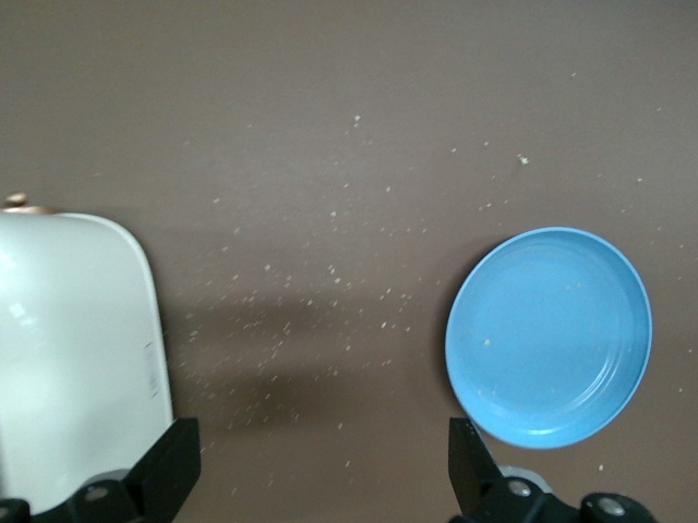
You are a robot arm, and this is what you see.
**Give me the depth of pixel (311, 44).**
Around 34.3 cm

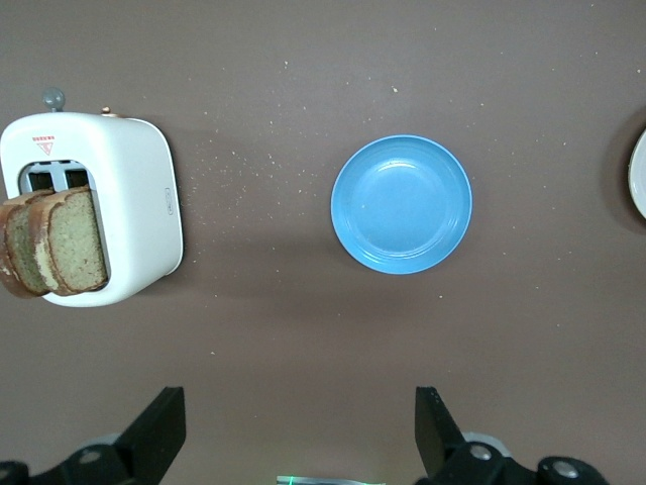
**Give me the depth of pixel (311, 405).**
Around 66.3 cm

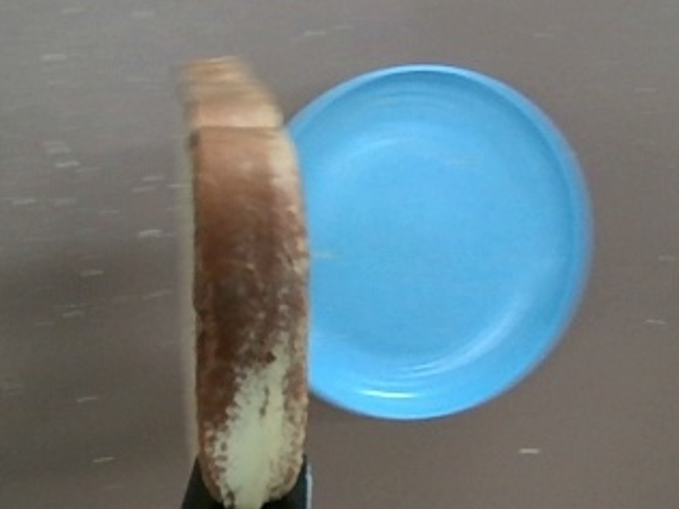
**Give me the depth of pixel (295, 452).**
Around 14.3 cm

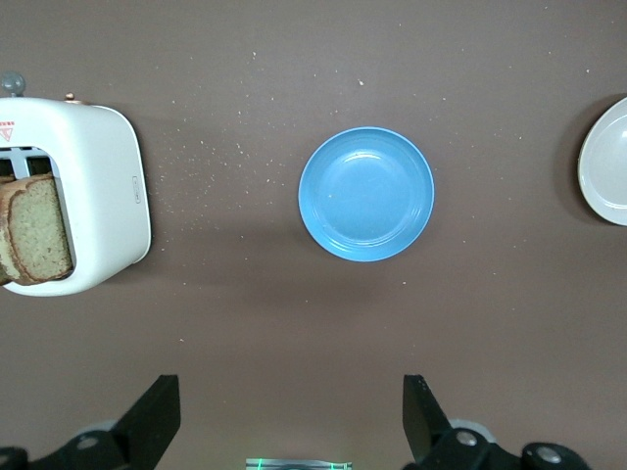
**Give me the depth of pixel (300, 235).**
Around 59.3 cm

